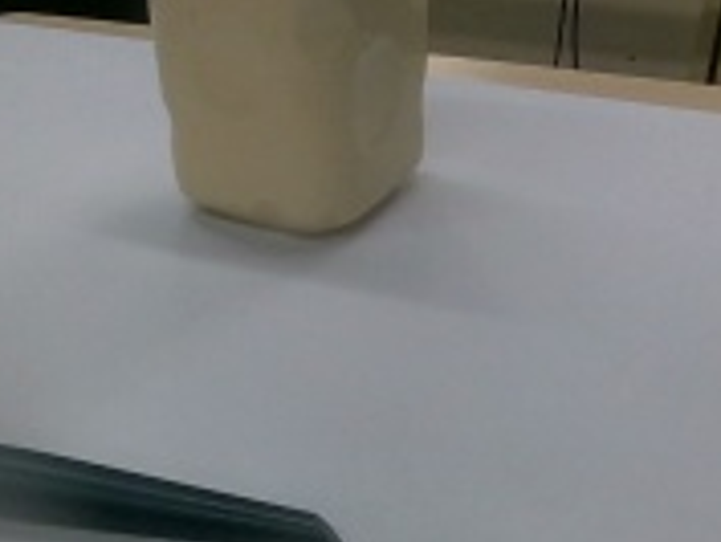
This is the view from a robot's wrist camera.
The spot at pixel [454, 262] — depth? 12.2 in
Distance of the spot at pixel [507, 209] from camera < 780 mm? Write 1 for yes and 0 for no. 1
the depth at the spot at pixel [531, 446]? 8.9 in
